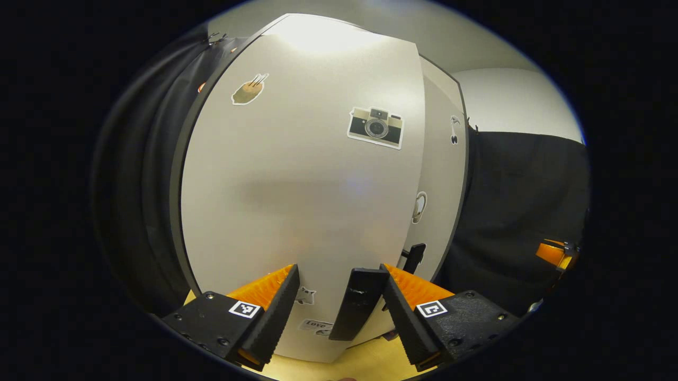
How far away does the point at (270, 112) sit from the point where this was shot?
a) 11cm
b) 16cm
a
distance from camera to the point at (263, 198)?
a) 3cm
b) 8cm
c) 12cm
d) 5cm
c
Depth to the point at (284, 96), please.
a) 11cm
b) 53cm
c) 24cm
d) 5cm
a
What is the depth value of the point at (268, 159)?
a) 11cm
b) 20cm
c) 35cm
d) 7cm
a
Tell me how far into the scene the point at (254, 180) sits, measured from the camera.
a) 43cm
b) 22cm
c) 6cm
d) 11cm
d
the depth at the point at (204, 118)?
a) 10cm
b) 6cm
a
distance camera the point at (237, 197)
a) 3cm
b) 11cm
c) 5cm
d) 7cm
b
